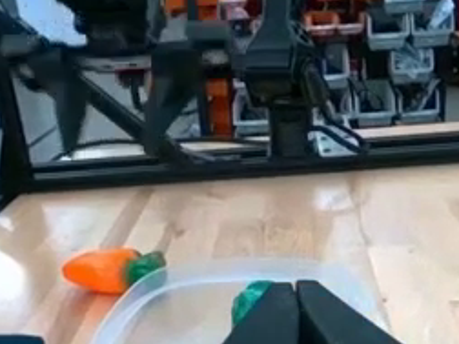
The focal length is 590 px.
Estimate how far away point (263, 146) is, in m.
0.825
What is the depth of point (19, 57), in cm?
46.0
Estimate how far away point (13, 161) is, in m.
0.784
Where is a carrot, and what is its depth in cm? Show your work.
Location: (104, 272)
Edge pixels: (113, 248), (113, 293)
Span in pixels = 293 - 248 = 45 px
Actual span ≈ 4.0 cm
Depth = focal length * actual span / span in pixels = 590 * 4.0 / 45 = 52.4 cm
